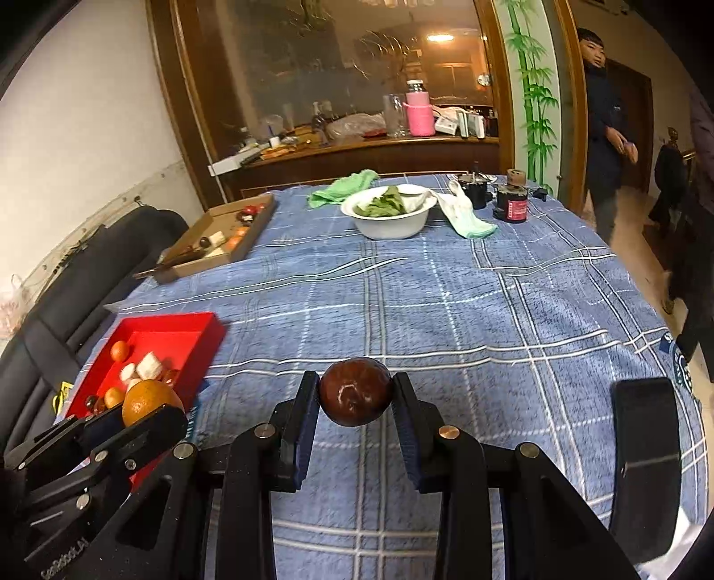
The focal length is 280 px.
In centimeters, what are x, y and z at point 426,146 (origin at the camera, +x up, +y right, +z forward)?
(48.9, 22.2, 70.3)

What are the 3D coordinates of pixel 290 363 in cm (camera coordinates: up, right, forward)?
(-5.6, -6.3, 26.7)

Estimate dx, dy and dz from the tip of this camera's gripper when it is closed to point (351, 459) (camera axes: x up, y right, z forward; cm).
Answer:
(-7.8, -0.2, 5.5)

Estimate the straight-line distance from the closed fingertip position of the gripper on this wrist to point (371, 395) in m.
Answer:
0.027

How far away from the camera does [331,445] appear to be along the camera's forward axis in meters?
0.196

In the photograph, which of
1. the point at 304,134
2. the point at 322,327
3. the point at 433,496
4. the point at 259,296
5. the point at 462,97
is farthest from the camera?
the point at 304,134

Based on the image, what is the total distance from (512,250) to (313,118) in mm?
808

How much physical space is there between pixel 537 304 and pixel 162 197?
1783 millimetres

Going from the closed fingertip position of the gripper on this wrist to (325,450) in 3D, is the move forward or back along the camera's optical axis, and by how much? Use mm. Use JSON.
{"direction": "forward", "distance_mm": 65}

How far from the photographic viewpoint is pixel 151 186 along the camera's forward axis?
116.0 centimetres

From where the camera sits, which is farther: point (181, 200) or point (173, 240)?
point (181, 200)

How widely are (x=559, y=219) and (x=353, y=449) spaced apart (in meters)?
0.471

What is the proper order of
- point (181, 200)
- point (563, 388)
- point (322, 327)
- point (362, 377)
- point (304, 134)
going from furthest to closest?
point (181, 200), point (304, 134), point (322, 327), point (563, 388), point (362, 377)

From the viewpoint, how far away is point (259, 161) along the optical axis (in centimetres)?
94.2

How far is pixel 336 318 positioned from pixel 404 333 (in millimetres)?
79

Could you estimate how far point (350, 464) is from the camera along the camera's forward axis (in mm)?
181

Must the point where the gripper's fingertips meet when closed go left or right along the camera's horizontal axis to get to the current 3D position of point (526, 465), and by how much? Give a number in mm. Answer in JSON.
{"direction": "right", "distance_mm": 49}

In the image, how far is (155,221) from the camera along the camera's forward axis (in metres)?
1.066

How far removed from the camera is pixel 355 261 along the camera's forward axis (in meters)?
0.360

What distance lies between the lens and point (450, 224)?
0.417 m

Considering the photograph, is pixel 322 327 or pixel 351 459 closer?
pixel 351 459

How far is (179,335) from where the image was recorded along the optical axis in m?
0.335

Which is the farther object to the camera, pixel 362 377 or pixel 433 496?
pixel 433 496

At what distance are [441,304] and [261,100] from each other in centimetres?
126.8

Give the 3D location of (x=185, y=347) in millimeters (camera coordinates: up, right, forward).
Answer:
(-53, -223, 314)

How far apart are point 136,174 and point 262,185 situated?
2.881 ft

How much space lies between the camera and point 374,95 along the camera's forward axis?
791 mm
